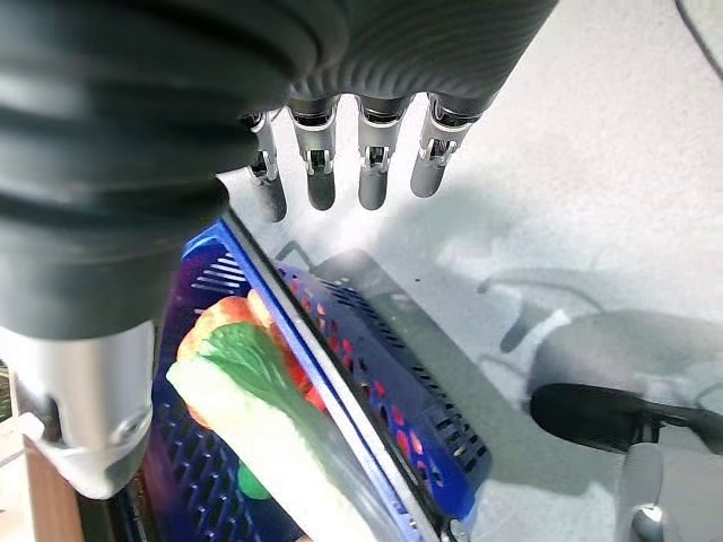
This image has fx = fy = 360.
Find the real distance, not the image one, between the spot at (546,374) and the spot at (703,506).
roughly 34.4cm

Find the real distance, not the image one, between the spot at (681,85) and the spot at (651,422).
roughly 47.6cm

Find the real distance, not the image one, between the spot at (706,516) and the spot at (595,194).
roughly 47.2cm

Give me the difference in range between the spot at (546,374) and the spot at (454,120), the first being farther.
roughly 40.9cm

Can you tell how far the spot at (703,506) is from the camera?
roughly 20.3cm

